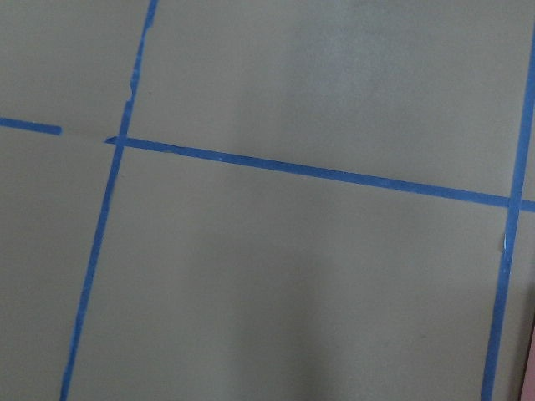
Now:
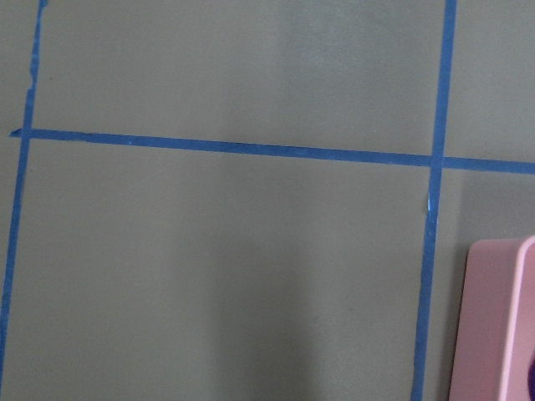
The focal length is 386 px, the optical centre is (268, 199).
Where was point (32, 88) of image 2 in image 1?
[130, 100]
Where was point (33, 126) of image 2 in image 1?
[128, 135]
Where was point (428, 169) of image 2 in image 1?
[506, 210]
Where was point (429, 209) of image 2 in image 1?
[504, 247]
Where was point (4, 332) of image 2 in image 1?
[79, 327]
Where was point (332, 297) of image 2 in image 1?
[404, 324]
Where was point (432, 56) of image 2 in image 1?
[515, 105]
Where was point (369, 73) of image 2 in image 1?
[454, 115]
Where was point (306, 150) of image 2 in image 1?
[388, 181]
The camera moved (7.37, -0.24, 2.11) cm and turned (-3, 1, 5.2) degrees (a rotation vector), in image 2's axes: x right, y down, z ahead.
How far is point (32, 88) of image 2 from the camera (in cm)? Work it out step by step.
Match in image 1: (130, 100)
Lens distortion: small
Without the rotation = (130, 100) rotated by (3, -1, -5.2) degrees = (111, 91)
Shift in x = 111 - 32 = 79 px
Pixels from centre = 111 - 268 = -157 px
Depth = (focal length * move right - pixels from centre * move ahead) / shift = (386 * 7.37 - (-157) * 2.11) / 79 = (2844.82 - (-331.27)) / 79 = 3176.09 / 79 = 40.2 cm
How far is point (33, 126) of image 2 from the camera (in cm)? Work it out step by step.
Match in image 1: (128, 135)
Lens distortion: small
Without the rotation = (128, 135) rotated by (3, -1, -5.2) degrees = (113, 127)
Shift in x = 113 - 33 = 80 px
Pixels from centre = 113 - 268 = -155 px
Depth = (focal length * move right - pixels from centre * move ahead) / shift = (386 * 7.37 - (-155) * 2.11) / 80 = (2844.82 - (-327.05)) / 80 = 3171.87 / 80 = 39.6 cm
